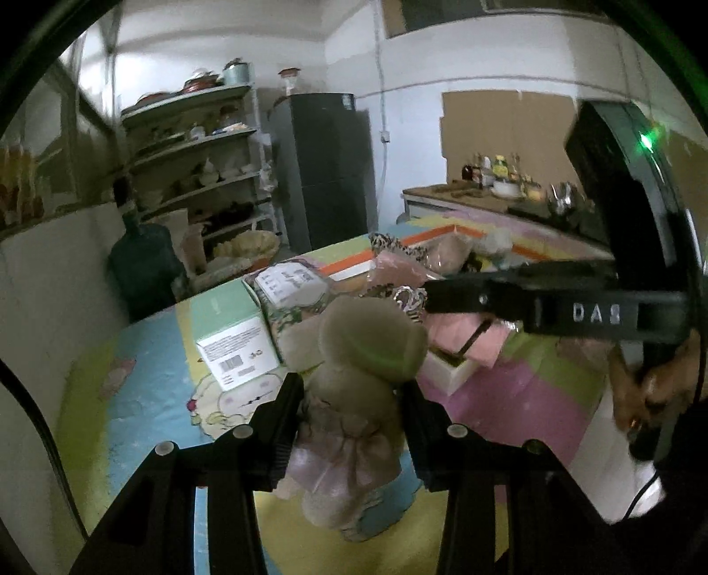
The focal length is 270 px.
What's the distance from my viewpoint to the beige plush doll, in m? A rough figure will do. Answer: Roughly 0.1 meters.
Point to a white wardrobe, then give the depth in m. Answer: There isn't a white wardrobe in this view.
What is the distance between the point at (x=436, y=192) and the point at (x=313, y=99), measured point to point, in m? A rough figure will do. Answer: Roughly 1.2 meters.
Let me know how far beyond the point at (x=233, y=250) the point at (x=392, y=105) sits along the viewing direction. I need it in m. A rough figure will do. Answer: Roughly 0.4 meters.
